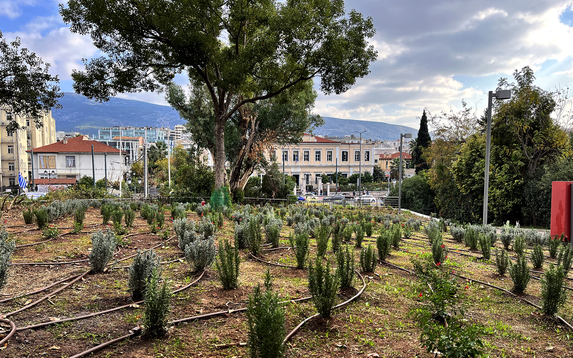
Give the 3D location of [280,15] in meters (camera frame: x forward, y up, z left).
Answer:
(13.03, 6.12, 0.24)

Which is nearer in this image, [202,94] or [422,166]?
[202,94]

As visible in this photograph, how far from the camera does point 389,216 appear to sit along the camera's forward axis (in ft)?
48.8

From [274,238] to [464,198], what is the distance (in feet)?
64.6

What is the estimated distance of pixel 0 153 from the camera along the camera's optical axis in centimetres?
5653

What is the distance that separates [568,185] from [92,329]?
36.5 ft

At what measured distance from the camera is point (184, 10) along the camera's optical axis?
1260 cm

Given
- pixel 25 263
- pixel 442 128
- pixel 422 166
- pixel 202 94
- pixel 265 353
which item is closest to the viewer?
pixel 265 353

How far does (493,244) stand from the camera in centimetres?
886

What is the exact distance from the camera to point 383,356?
2955mm

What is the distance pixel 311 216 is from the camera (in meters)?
11.9

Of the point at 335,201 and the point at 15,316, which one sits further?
the point at 335,201

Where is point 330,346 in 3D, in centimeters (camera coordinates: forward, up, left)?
(309, -149, -39)

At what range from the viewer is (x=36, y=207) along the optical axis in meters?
10.2

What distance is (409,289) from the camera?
4.77m

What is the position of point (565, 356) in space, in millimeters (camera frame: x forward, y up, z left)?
(3043, -1556, -2439)

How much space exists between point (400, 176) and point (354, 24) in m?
10.4

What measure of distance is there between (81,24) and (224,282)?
13922 mm

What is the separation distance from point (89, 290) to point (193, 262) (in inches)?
53.4

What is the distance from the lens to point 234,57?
13797mm

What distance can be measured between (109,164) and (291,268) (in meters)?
59.1

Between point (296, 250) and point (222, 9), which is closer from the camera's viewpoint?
point (296, 250)

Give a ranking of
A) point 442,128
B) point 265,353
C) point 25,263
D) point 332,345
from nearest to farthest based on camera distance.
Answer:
point 265,353, point 332,345, point 25,263, point 442,128
